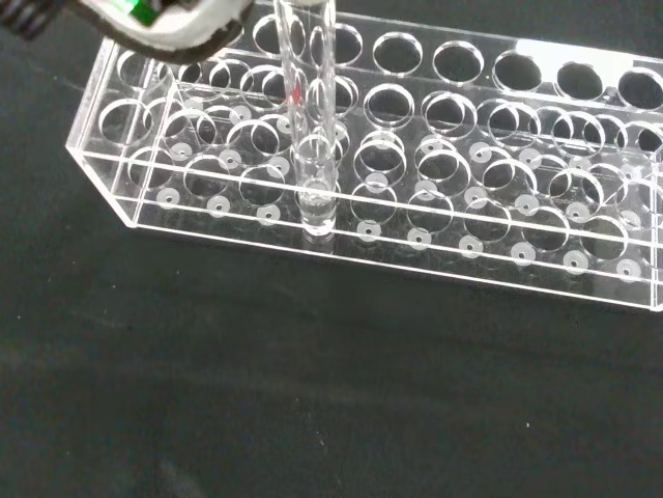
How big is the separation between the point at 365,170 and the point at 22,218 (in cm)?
16.4

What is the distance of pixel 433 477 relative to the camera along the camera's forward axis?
262 millimetres

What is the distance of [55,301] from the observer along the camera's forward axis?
285 millimetres

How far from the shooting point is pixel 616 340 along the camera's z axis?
0.930 ft

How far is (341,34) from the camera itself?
0.838 feet

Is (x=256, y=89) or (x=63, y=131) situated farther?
(x=63, y=131)

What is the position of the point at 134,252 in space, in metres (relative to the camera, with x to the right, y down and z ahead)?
(-0.093, 0.001, 0.294)

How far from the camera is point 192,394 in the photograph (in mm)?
272

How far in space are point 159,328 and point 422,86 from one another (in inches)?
6.03

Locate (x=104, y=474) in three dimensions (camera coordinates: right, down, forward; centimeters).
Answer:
(-9.4, 9.2, 26.1)

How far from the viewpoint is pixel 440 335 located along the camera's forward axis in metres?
0.28

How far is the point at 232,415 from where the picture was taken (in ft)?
0.88

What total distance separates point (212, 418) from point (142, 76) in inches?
5.73

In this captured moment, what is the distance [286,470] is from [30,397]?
0.11 metres

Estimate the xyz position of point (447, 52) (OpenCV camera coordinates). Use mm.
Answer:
(45, -79, 254)

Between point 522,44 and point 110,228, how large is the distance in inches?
7.80

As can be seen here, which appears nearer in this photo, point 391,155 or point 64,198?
point 391,155

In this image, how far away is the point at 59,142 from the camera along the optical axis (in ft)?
1.03

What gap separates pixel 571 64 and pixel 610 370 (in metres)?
0.13

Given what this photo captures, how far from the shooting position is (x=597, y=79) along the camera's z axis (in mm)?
257

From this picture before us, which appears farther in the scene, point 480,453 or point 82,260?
point 82,260
